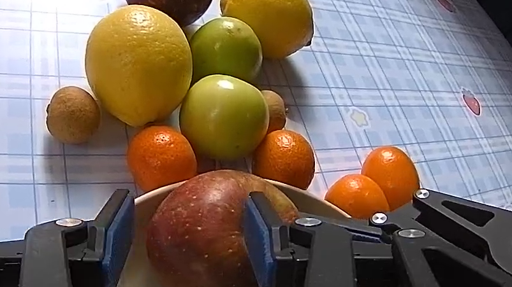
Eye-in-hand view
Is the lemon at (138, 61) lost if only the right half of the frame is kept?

Yes

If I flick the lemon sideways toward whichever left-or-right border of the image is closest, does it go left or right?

Left

